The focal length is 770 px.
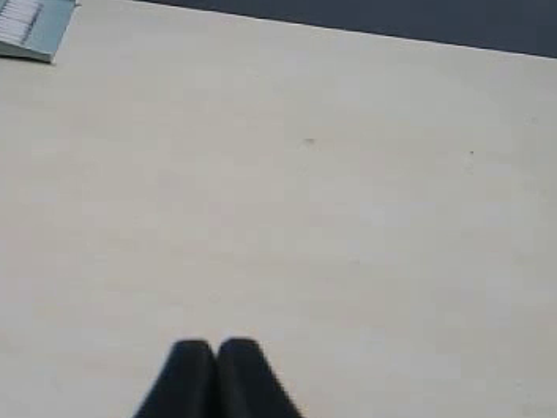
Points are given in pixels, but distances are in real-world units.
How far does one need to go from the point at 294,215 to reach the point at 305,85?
0.547ft

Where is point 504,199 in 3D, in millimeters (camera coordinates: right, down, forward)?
(134, -6, 483)

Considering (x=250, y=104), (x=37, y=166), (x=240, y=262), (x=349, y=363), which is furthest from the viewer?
(x=250, y=104)

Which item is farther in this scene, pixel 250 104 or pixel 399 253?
pixel 250 104

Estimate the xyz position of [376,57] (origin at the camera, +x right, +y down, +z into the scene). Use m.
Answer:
(0.078, -0.122, 0.636)

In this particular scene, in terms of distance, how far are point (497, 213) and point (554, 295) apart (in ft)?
0.229

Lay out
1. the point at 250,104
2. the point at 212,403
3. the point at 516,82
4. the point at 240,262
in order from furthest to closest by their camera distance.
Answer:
1. the point at 516,82
2. the point at 250,104
3. the point at 240,262
4. the point at 212,403

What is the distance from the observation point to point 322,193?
1.523 ft

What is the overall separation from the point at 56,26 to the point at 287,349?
1.224ft

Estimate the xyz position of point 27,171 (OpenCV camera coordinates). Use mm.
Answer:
(-147, -22, 445)

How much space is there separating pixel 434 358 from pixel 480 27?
0.648 metres

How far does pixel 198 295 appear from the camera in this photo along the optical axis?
1.238ft

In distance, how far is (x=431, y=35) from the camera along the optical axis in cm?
93.8

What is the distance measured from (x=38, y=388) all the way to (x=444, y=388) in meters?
0.174

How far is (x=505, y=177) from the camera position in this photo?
504 millimetres

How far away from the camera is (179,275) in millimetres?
388

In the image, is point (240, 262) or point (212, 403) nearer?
point (212, 403)

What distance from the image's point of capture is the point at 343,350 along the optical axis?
0.362 m

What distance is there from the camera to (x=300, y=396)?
0.336m

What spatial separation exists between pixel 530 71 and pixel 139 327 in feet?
1.390

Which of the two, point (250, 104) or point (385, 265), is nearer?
point (385, 265)

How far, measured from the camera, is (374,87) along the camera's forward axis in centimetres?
58.9

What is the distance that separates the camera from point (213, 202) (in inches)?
17.43
